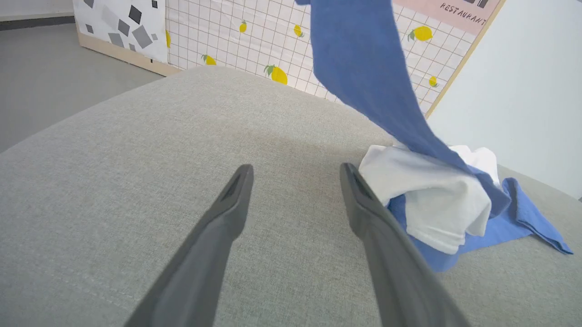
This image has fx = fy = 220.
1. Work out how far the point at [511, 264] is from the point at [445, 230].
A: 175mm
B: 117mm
A
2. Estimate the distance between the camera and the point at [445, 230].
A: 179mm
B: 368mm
A
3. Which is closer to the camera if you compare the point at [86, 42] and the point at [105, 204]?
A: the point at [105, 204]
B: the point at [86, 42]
A
